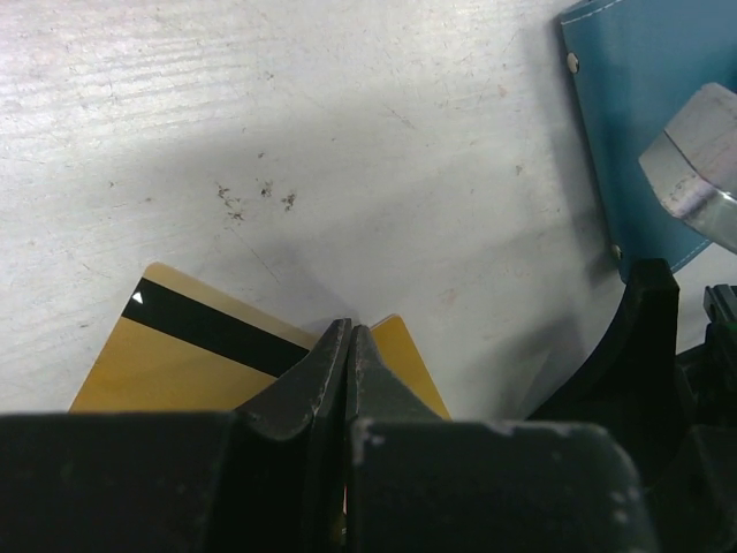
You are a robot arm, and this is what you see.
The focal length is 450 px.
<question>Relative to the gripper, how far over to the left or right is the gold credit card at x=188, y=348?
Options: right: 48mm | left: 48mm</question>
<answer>left: 48mm</answer>
